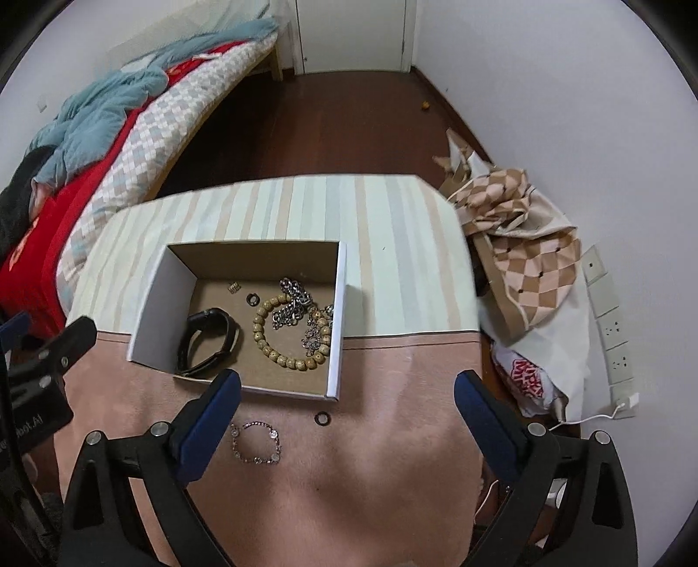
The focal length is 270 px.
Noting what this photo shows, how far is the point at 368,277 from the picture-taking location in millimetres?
277

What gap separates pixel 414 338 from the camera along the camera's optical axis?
24.8 centimetres

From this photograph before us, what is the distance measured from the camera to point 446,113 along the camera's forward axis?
124.6 centimetres

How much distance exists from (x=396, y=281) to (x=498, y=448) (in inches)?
8.54

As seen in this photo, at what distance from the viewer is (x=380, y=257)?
0.286 meters

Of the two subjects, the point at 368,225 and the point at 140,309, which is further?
the point at 368,225

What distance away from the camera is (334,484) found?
19.2cm

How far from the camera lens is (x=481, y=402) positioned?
82 millimetres

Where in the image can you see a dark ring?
(323, 418)

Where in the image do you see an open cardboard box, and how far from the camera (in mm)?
[161, 297], 214 mm

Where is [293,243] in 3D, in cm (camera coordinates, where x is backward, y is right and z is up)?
(-21.5, -4.4, 4.4)

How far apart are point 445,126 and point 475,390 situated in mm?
1541

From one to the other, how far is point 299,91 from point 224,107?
21.10 inches

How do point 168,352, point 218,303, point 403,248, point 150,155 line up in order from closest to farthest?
point 168,352 → point 218,303 → point 403,248 → point 150,155

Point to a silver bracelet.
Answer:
[255,443]

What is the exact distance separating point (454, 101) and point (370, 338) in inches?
60.58

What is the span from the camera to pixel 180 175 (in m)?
1.048

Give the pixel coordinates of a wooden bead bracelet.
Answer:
(283, 334)

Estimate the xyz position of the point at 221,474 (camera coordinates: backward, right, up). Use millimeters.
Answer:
(-192, -118, -168)

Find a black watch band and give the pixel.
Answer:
[209,338]

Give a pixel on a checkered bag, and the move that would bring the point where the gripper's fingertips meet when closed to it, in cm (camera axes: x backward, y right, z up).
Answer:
[518,244], offset (-45.4, 44.2, 17.0)

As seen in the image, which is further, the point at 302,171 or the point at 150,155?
the point at 302,171

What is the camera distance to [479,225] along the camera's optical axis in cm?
54.5
